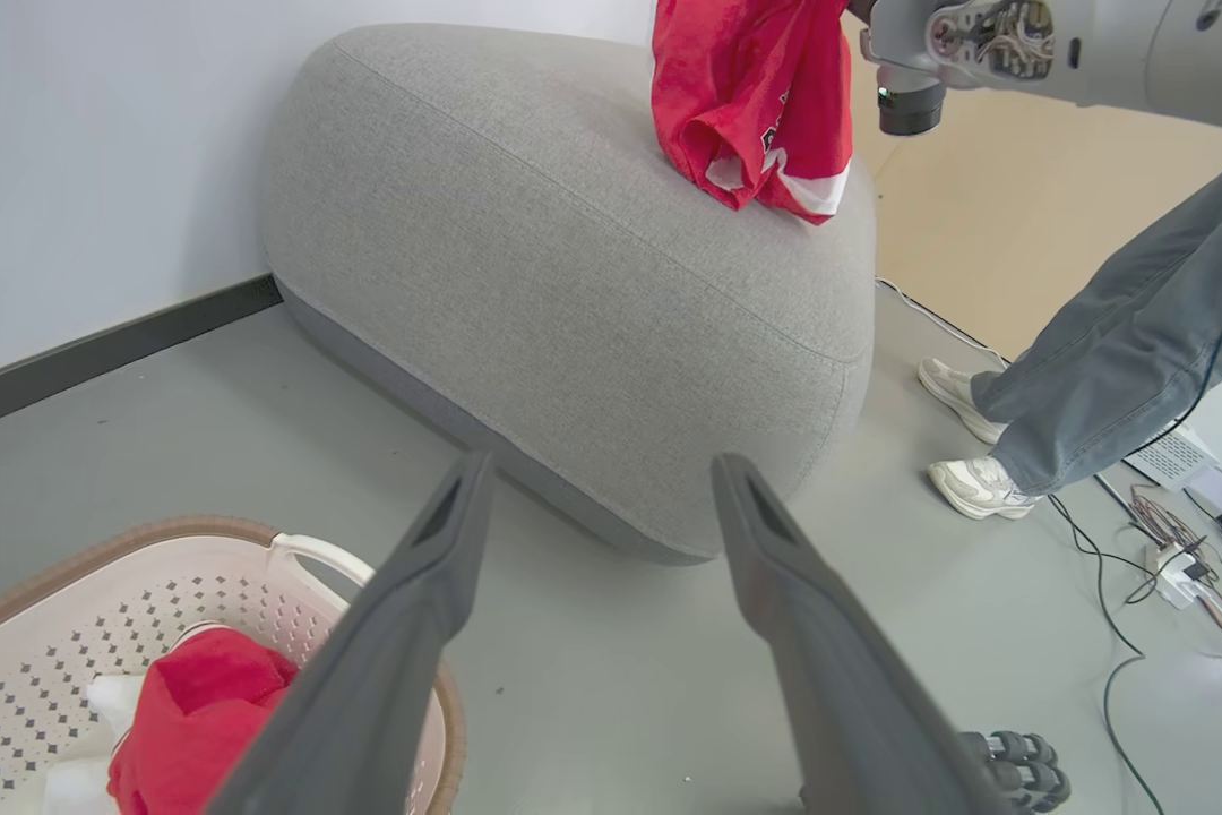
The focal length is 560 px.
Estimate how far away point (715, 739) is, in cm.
49.6
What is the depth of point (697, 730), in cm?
49.5
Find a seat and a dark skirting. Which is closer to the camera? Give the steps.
Seat: pixel (567, 259), depth ≈ 40.8 cm
Dark skirting: pixel (80, 363), depth ≈ 46.7 cm
Comparison: 40.8 < 46.7
Answer: seat
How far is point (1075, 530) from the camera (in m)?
1.089
